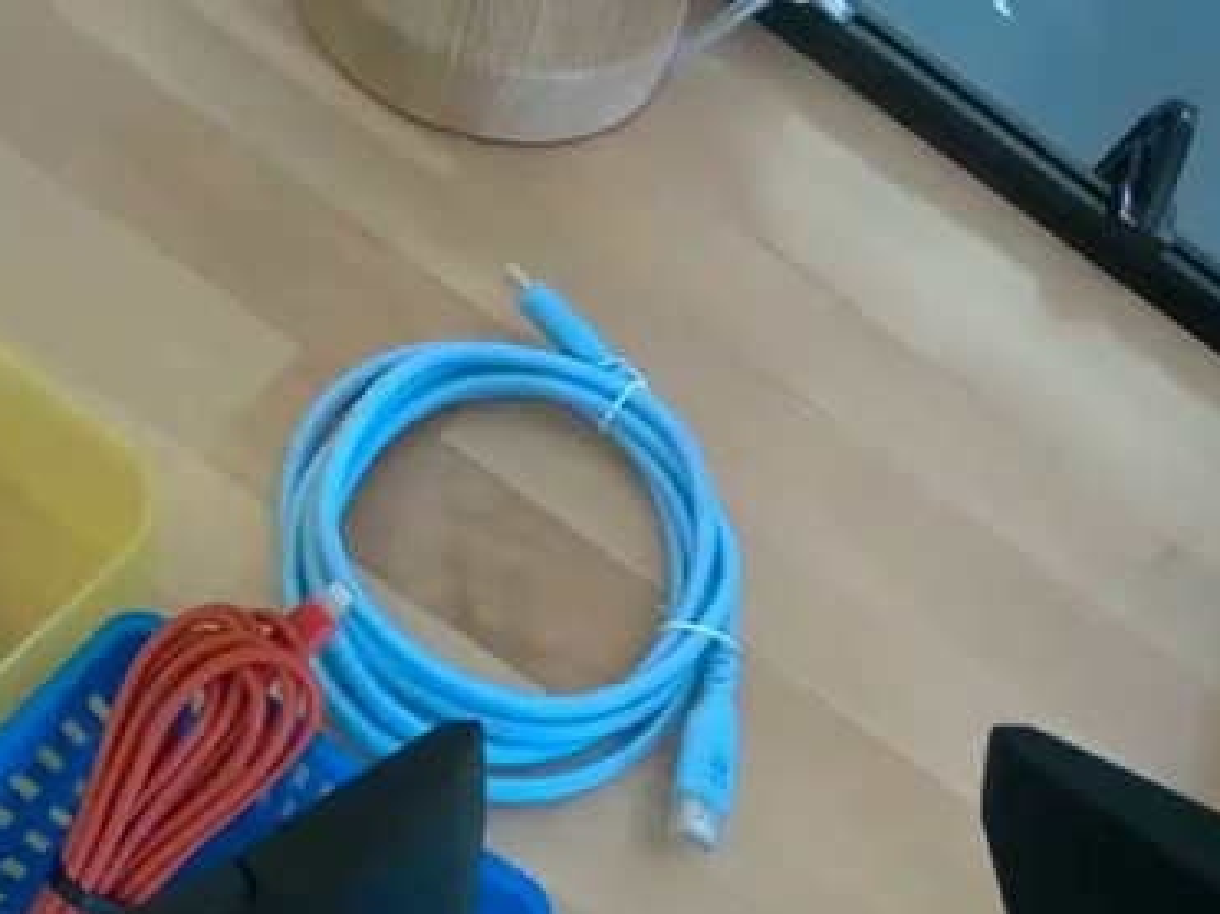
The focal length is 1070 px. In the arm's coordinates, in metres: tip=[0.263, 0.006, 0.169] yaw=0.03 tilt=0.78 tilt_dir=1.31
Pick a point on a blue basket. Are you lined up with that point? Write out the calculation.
Blue basket: pixel (31, 872)
Going straight down, the gripper lands at: (523, 900)
Gap right in the picture ≈ -0.099 m
Gap up in the picture ≈ 0.003 m
Picture right, in the arm's axes = (cos(yaw), sin(yaw)) = (cos(0.03), sin(0.03)) = (1.000, 0.030)
Picture up, in the arm's axes = (-sin(yaw), cos(yaw)) = (-0.030, 1.000)
Move = gap right × picture right + gap up × picture up = -0.099 × (1.000, 0.030) + 0.003 × (-0.030, 1.000) = (-0.099, 0.000) m
New position = tip + move = (0.263, 0.006) + (-0.099, 0.000) = (0.164, 0.006) m
Length of the move = √((-0.099)² + 0.000²) = 0.099 m
Lined up (within 0.02 m)? 0.099 ≥ 0.02, so no
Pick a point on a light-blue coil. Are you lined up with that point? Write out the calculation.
Light-blue coil: pixel (521, 593)
Going straight down, the gripper lands at: (523, 900)
Gap right in the picture ≈ 0.005 m
Gap up in the picture ≈ 0.093 m
Picture right, in the arm's axes = (cos(yaw), sin(yaw)) = (cos(0.03), sin(0.03)) = (1.000, 0.030)
Picture up, in the arm's axes = (-sin(yaw), cos(yaw)) = (-0.030, 1.000)
Move = gap right × picture right + gap up × picture up = 0.005 × (1.000, 0.030) + 0.093 × (-0.030, 1.000) = (0.002, 0.093) m
New position = tip + move = (0.263, 0.006) + (0.002, 0.093) = (0.265, 0.099) m
Length of the move = √(0.002² + 0.093²) = 0.093 m
Lined up (within 0.02 m)? 0.093 ≥ 0.02, so no
